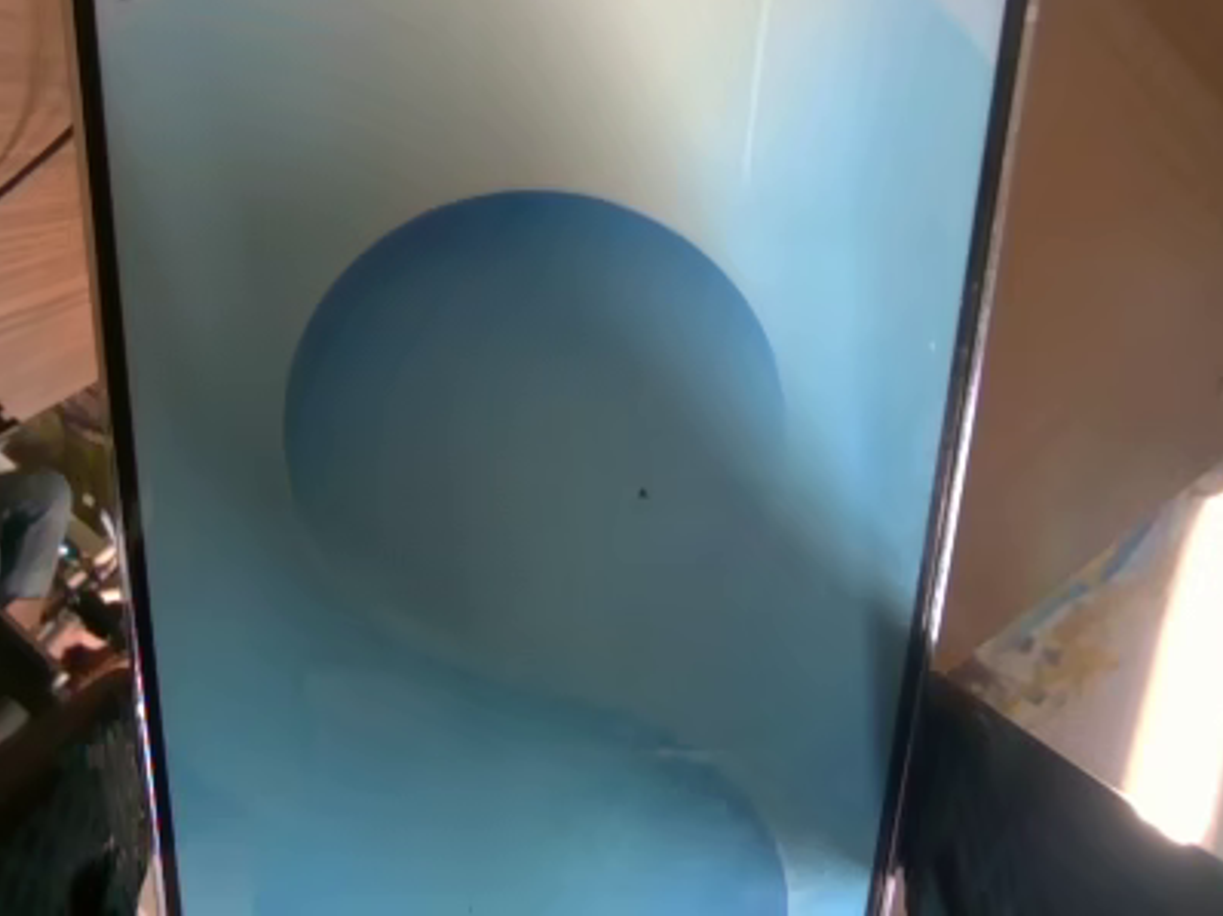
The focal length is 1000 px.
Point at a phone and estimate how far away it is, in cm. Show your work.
Pixel: (547, 84)
Endpoints: (105, 366), (973, 366)
Apparent size = 973 - 105 = 868 px
Real size ~ 6.8 cm
Depth = focal length * real size / apparent size = 1000 * 6.8 / 868 = 7.8 cm
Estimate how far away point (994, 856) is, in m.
0.07
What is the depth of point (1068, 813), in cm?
6.7
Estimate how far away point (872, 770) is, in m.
0.09
